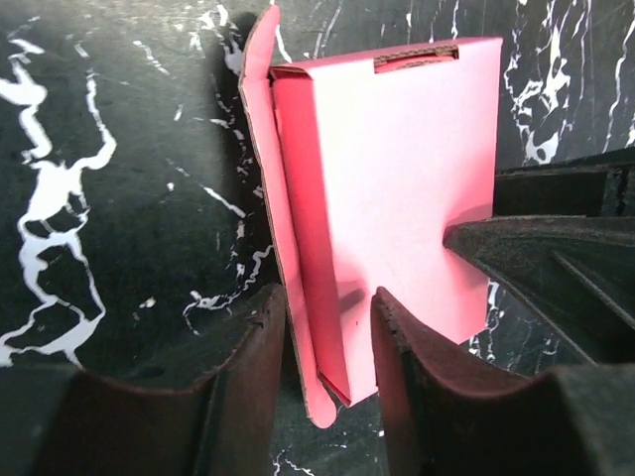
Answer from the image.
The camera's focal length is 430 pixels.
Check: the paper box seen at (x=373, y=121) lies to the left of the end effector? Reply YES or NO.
NO
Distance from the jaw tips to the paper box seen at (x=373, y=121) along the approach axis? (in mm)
29 mm
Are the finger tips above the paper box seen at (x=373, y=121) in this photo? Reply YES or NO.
NO
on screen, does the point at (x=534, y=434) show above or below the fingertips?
below
